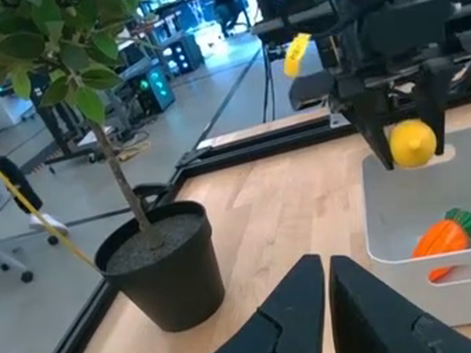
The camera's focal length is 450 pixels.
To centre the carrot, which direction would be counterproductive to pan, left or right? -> left
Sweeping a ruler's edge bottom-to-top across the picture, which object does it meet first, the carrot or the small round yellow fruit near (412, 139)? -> the carrot
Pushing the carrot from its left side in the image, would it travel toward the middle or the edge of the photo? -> the edge
